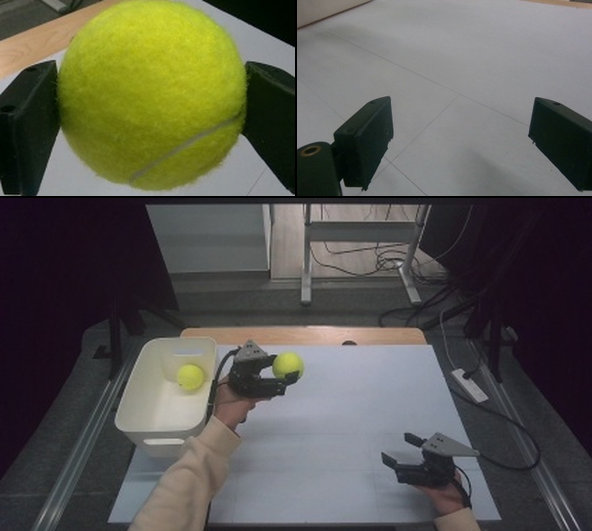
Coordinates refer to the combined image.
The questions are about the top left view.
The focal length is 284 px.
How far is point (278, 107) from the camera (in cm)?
8.9
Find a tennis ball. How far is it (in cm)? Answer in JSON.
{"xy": [151, 92], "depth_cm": 8.7}
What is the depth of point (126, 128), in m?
0.091
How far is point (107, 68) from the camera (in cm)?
9.0
